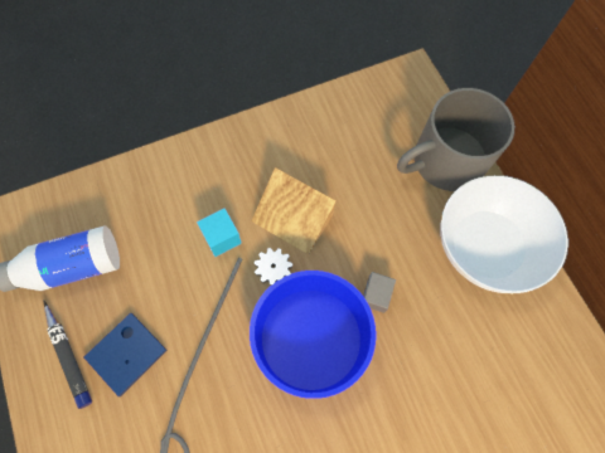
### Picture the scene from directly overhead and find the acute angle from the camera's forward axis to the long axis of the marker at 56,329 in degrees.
33°

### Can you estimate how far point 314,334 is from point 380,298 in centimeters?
8 cm

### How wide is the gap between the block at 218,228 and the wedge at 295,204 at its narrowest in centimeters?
2 cm

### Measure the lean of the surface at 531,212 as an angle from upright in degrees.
34°

